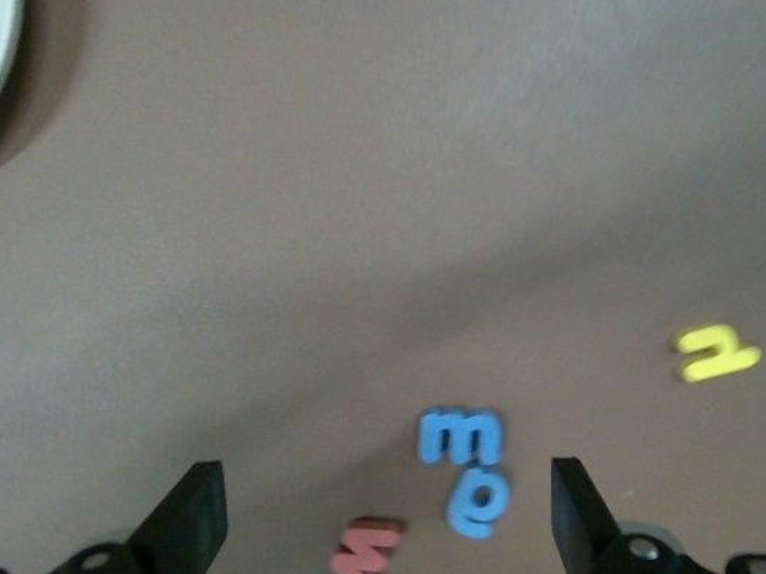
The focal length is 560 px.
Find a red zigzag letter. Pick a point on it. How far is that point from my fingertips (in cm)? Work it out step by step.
Where the fingertips would meet: pixel (388, 467), depth: about 16.4 cm
Red zigzag letter: pixel (360, 560), depth: about 26.5 cm
Ahead = object depth - fingertip depth = 26.5 - 16.4 = 10.1 cm
Right of the fingertips: about -2.1 cm
Down from the fingertips: about 8.2 cm
Distance = sqrt(ahead^2 + right^2 + down^2) = sqrt(10.1^2 + (-2.1)^2 + 8.2^2) = 13.2 cm
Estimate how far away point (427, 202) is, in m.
0.252
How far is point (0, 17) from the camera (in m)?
0.225
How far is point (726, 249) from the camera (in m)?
0.257
